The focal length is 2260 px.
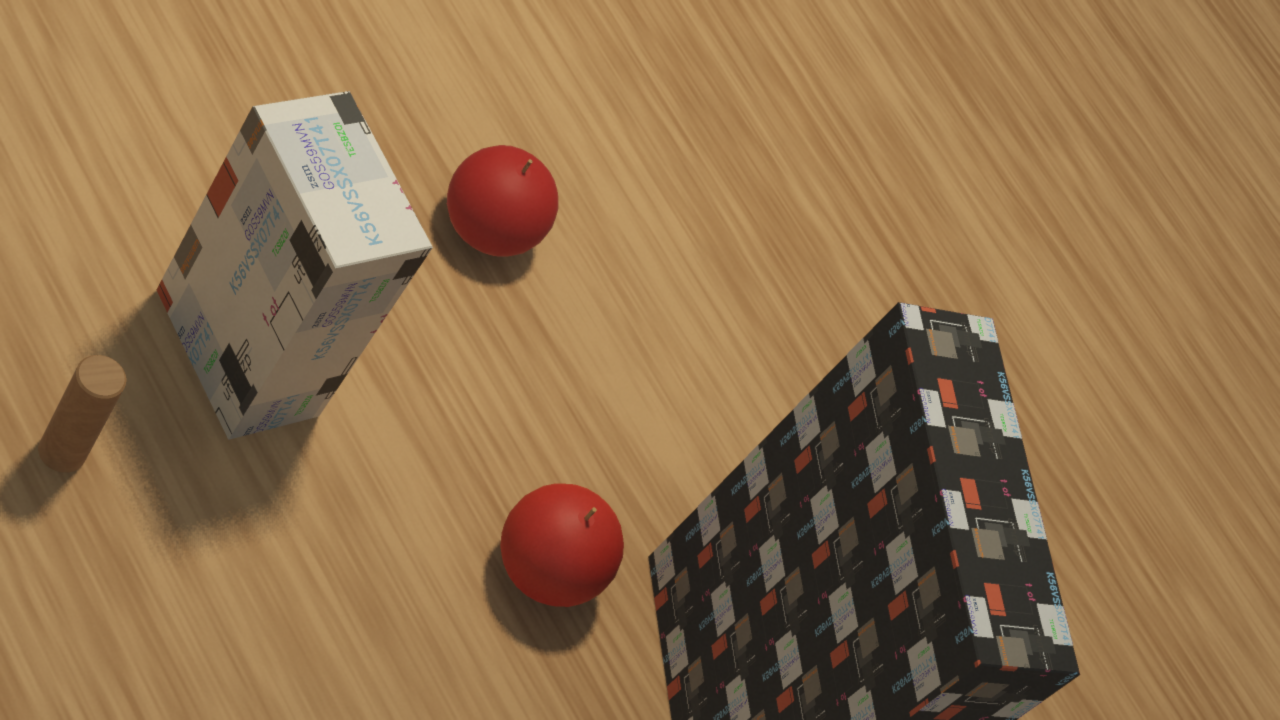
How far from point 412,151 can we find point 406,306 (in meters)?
0.12

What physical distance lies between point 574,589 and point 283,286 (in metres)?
0.23

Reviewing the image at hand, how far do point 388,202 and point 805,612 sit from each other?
28.9cm

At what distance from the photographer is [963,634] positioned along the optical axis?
999 millimetres

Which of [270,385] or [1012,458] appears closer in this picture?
[1012,458]

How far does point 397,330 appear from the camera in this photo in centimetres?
128.9

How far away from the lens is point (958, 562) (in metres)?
1.01

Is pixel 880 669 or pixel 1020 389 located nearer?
pixel 880 669

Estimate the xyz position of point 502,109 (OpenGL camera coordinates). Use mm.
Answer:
(-86, 157, -1418)

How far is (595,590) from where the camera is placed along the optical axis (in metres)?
1.21

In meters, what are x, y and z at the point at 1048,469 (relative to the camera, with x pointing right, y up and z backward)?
(0.265, -0.071, -1.468)

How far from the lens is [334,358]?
3.844 ft

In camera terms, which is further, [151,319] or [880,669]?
[151,319]

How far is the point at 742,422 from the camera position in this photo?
1.37m

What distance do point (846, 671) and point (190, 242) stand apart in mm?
409

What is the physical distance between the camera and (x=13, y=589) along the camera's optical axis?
110.0 centimetres

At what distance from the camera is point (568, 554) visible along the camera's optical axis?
119.0 centimetres
